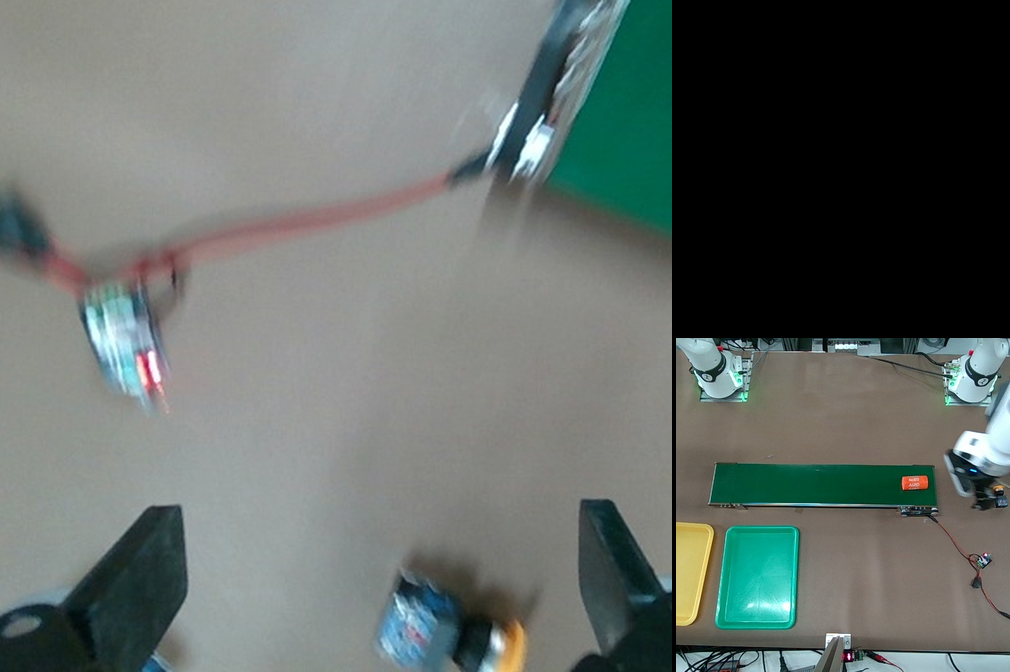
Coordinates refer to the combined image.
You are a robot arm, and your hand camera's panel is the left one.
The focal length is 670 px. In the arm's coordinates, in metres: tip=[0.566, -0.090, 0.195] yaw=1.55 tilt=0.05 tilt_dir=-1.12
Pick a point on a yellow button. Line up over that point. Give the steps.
Yellow button: pixel (458, 639)
Where the gripper would land: (427, 336)
Offset right in the picture ≈ 0.015 m
Offset up in the picture ≈ -0.165 m
Picture right, in the arm's axes = (cos(yaw), sin(yaw)) = (cos(1.55), sin(1.55)) = (0.021, 1.000)
Picture up, in the arm's axes = (-sin(yaw), cos(yaw)) = (-1.000, 0.021)
Move = offset right × picture right + offset up × picture up = 0.015 × (0.021, 1.000) + (-0.165) × (-1.000, 0.021) = (0.165, 0.012) m
Target = tip + move = (0.566, -0.090) + (0.165, 0.012) = (0.731, -0.078) m
Distance to move = √(0.165² + 0.012²) = 0.165 m
Already lined up (within 0.02 m)? 0.165 ≥ 0.02, so no
